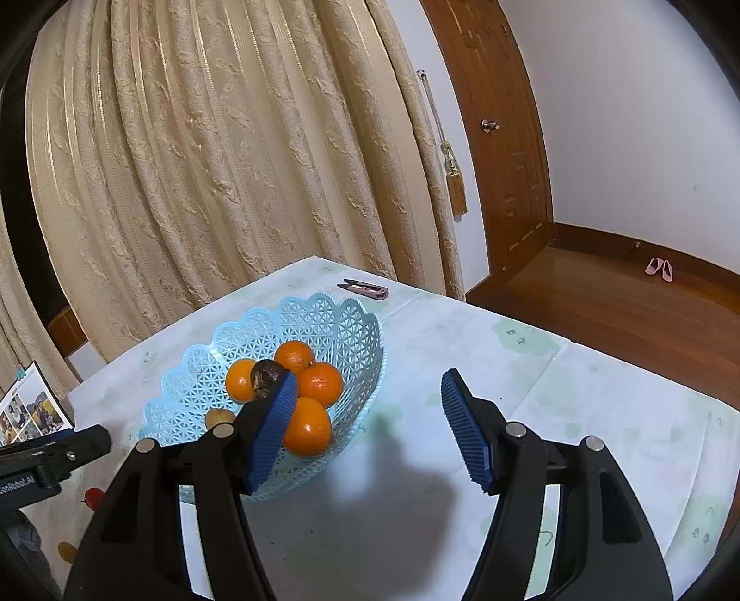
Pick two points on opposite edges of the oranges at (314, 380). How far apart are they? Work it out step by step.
Actual size ~ 3.6 cm
Endpoints: (297, 372), (342, 393)
Size in pixels = sqrt((342 - 297)**2 + (393 - 372)**2) = 50 px
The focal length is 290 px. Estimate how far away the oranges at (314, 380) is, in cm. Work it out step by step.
Depth = focal length * actual size / size in pixels = 290 * 3.6 / 50 = 20.9 cm
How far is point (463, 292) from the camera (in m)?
1.079
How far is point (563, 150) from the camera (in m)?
1.488
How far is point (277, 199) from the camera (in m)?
0.744
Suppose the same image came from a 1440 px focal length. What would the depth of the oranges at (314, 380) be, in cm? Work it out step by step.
Depth = focal length * actual size / size in pixels = 1440 * 3.6 / 50 = 103.7 cm
